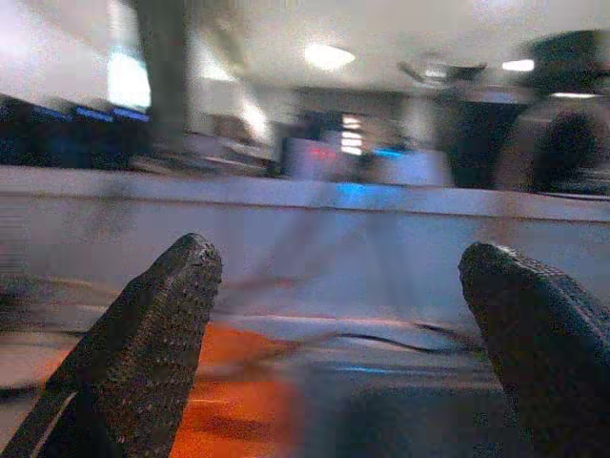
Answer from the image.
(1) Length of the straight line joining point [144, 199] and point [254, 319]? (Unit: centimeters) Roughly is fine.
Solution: 22cm.
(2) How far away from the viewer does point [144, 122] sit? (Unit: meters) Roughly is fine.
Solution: 0.57m.
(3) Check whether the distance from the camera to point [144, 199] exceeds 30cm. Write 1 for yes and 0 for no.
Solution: 1
